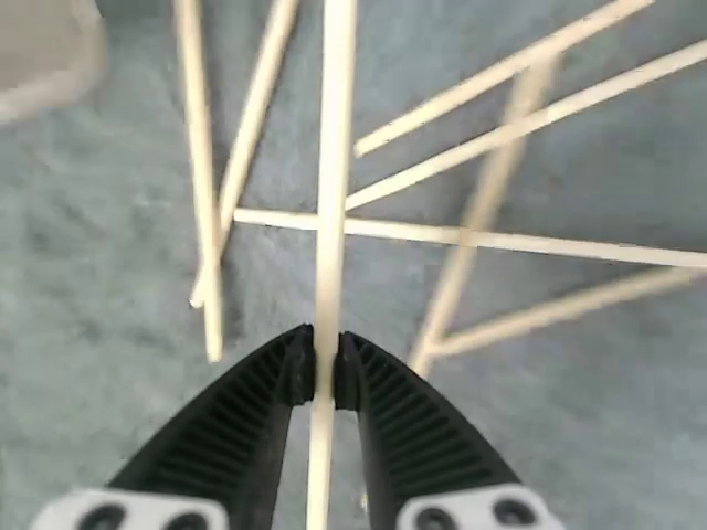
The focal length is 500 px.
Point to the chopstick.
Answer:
[335,131]

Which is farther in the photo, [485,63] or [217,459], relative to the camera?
[485,63]

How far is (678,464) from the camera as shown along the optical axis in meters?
0.229

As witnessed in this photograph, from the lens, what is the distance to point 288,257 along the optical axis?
0.187 meters

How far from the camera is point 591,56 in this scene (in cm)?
16.4

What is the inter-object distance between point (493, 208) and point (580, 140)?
37mm

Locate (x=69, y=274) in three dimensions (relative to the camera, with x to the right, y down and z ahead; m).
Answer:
(-0.109, 0.003, 0.186)

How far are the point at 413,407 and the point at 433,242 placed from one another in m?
0.093

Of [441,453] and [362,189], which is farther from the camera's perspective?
[362,189]

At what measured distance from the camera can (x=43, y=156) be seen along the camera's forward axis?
0.170 m

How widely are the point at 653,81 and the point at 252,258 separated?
0.500 feet

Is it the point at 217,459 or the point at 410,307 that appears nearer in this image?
the point at 217,459

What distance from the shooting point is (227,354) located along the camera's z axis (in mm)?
201

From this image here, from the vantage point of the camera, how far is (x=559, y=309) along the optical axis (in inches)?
7.77

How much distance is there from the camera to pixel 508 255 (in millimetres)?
190

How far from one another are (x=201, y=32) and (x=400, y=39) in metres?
0.063

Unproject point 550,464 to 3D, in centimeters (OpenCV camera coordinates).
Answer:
(8.5, 8.9, 22.6)

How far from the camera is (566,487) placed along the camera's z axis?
0.231 metres
